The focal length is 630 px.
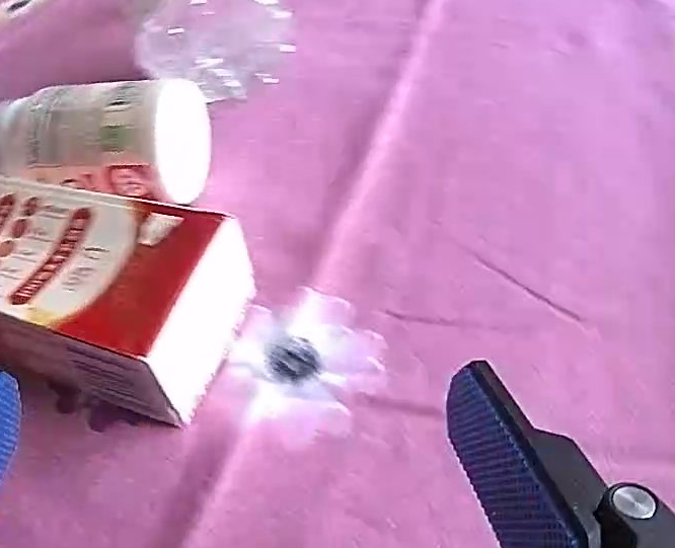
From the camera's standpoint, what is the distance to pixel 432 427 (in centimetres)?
16.4

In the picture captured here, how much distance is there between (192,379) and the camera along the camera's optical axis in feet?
0.553

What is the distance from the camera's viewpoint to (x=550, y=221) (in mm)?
211

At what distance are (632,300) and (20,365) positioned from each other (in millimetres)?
195

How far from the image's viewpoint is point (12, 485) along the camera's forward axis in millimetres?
155

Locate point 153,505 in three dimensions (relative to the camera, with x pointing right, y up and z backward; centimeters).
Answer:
(-4.6, -6.2, -15.2)

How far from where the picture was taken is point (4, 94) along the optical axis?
0.299 metres

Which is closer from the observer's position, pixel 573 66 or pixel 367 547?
pixel 367 547

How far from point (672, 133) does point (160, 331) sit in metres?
0.222

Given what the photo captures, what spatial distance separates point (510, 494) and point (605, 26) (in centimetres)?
29.3

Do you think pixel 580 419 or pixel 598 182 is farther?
pixel 598 182

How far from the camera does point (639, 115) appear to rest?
0.809ft

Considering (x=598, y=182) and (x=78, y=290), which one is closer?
(x=78, y=290)

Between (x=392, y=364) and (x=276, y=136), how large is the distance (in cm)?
11.8

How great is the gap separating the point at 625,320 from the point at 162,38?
0.199 meters

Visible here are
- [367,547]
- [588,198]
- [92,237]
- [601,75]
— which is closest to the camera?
[367,547]

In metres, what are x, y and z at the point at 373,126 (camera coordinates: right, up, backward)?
(0.016, 0.060, -0.253)

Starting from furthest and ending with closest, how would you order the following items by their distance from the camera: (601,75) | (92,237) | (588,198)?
(601,75), (588,198), (92,237)

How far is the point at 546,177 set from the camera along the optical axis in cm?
22.5

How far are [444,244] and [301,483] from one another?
93 mm

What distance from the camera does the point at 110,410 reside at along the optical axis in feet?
0.564

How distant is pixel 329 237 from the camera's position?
21.3 cm

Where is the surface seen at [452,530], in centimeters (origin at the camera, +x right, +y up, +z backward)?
(3.0, -6.3, -14.5)
